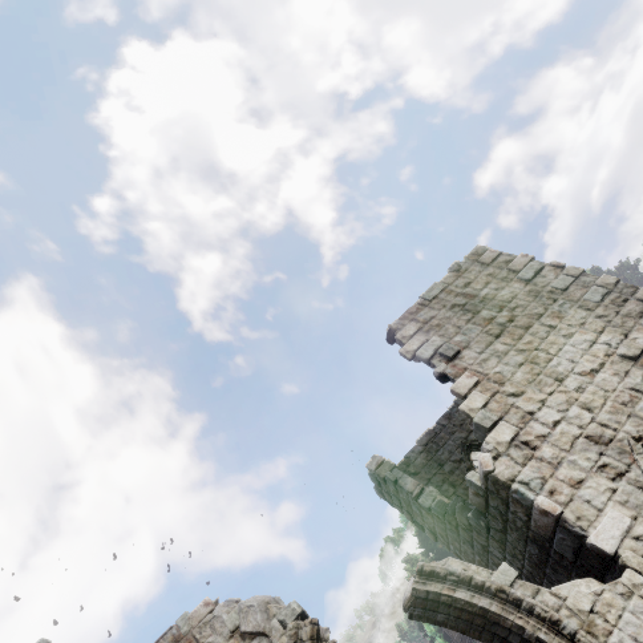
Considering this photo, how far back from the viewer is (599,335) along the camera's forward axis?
8795 mm

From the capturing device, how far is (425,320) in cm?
1060

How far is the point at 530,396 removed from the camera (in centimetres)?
815

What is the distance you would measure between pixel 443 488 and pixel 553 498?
665cm

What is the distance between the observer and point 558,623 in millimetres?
5248

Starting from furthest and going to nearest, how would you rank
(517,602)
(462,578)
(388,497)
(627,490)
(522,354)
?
(388,497)
(522,354)
(627,490)
(462,578)
(517,602)

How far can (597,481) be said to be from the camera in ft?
21.7

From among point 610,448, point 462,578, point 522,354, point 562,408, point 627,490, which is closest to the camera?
point 462,578

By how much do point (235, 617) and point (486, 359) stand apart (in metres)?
6.87

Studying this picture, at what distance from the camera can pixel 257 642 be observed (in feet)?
20.5

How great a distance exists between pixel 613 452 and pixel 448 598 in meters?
3.72

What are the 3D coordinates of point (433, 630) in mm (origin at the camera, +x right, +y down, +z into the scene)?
(13243, 36393, 46813)

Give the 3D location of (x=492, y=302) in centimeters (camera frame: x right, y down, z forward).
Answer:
(424, -42, 1045)

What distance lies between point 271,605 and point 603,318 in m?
8.75

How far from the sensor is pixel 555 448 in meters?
7.22

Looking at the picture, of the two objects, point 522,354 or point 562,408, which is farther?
point 522,354

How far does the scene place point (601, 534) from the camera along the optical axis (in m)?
6.01

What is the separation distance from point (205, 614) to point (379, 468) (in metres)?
6.59

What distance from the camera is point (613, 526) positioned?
605 centimetres

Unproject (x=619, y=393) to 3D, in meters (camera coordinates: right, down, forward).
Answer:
(5.56, 1.38, 7.67)

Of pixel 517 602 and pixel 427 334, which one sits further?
pixel 427 334

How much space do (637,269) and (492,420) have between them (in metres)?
64.3
